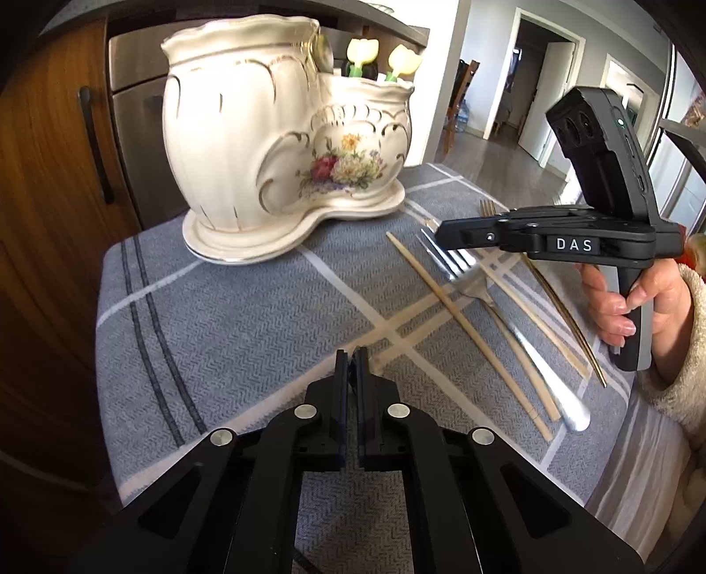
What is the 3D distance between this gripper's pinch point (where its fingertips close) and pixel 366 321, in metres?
0.036

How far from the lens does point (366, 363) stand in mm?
109

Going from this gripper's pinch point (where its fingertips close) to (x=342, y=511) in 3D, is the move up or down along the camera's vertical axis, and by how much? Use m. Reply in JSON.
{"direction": "down", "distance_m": 0.061}

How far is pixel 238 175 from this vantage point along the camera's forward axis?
11.4 cm

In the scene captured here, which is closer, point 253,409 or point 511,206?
point 253,409

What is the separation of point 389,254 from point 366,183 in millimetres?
56

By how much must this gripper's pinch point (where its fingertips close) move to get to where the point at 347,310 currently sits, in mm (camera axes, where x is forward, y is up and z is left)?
(34, 24, 3)

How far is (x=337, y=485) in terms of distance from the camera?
9.9cm

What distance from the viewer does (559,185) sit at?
2328 millimetres

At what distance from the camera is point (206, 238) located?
0.513 feet

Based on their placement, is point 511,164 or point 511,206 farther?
point 511,164

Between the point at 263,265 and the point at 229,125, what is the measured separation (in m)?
0.102

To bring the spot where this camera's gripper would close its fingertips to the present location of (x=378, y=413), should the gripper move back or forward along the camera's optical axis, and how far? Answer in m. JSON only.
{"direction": "back", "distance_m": 0.051}

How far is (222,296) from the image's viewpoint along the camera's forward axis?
158 millimetres

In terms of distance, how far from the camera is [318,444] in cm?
6.9

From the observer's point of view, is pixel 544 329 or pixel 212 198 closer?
pixel 212 198

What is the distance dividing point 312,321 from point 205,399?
0.247 ft

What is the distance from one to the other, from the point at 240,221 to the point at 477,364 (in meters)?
0.163

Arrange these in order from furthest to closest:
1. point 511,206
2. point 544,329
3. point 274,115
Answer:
point 511,206 > point 544,329 > point 274,115

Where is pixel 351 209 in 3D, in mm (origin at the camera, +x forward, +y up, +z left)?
(195, 61, 1)

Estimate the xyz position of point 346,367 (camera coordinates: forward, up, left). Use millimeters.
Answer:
(108, -31, 3)

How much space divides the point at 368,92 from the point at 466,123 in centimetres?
366.0

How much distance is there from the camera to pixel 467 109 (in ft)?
8.693

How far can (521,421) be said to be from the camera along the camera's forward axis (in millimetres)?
124

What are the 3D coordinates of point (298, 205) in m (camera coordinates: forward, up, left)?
(0.163, 0.054, 0.035)

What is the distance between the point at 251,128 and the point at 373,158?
8.5 cm

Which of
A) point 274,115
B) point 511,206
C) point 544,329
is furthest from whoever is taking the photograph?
point 511,206
